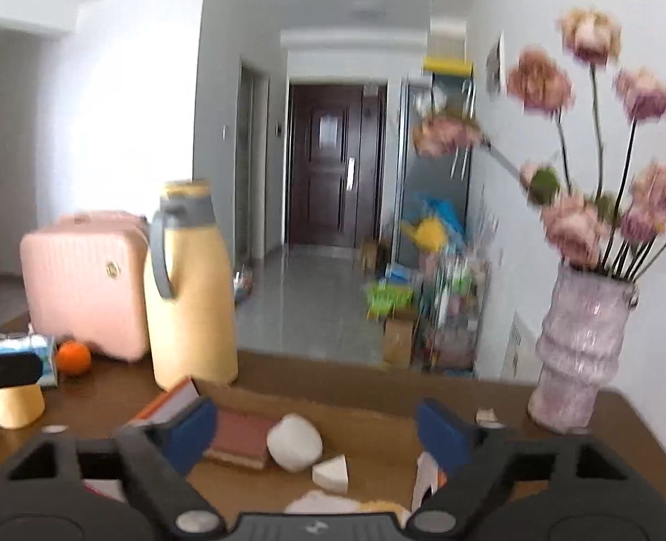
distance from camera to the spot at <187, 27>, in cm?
About 246.6 cm from the camera.
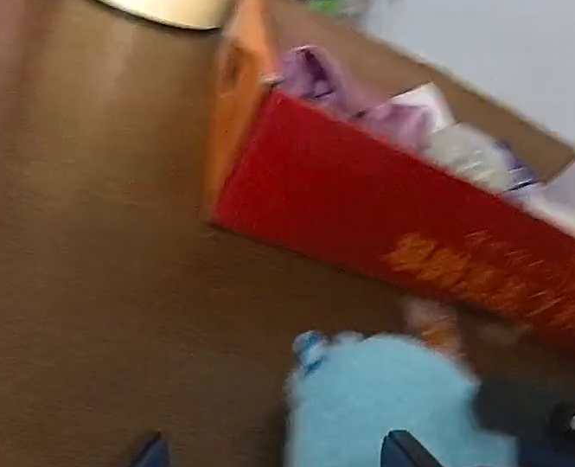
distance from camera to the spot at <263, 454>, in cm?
About 19.7 cm from the camera.
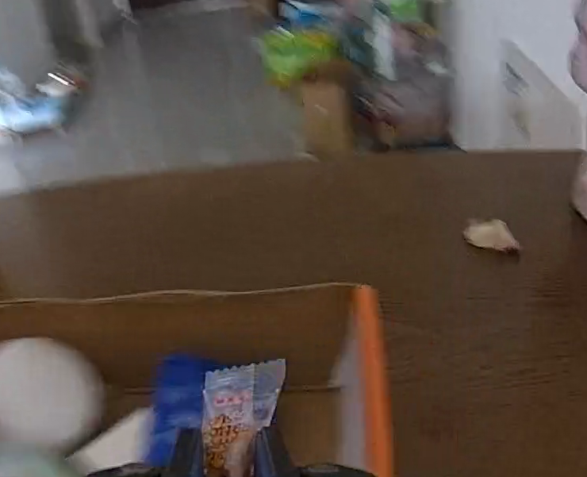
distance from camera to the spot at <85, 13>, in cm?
About 365.7 cm from the camera.
